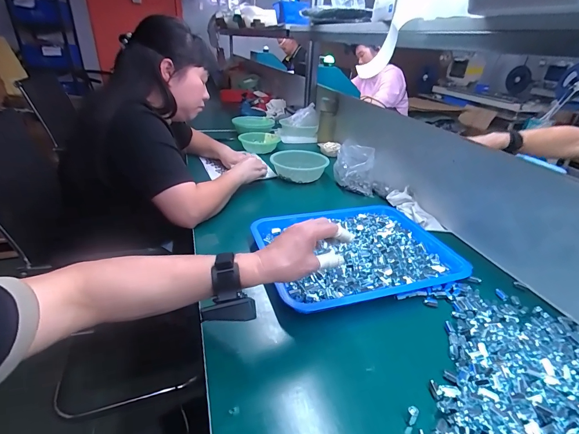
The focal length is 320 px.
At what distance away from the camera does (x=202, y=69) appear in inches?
34.19

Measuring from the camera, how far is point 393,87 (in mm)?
2017

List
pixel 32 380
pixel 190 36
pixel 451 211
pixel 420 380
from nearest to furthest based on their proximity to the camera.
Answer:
pixel 420 380 < pixel 451 211 < pixel 190 36 < pixel 32 380

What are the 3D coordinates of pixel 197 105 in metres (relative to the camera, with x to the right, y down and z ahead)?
(-0.262, -0.316, 0.924)

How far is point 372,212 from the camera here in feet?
2.67

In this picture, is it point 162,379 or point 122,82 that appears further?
point 162,379

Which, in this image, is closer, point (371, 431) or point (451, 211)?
point (371, 431)

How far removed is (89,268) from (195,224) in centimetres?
36.6

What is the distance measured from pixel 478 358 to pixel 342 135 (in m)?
0.99

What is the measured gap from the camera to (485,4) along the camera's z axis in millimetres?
482

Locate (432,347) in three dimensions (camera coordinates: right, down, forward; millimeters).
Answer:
(220, 200, 499)

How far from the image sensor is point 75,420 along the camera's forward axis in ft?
3.49

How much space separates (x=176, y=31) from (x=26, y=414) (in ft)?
4.13

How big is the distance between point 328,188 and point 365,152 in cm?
15.8

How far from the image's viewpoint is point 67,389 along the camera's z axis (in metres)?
1.09

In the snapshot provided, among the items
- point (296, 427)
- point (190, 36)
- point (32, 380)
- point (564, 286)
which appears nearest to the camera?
point (296, 427)

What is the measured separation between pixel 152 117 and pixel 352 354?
27.22 inches

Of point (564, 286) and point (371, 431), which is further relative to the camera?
point (564, 286)

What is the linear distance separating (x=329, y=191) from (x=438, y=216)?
329 millimetres

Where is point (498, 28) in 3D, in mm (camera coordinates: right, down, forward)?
(331, -298, 514)

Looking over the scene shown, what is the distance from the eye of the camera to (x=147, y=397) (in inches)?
44.87

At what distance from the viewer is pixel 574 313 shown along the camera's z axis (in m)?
0.56

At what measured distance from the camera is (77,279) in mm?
378
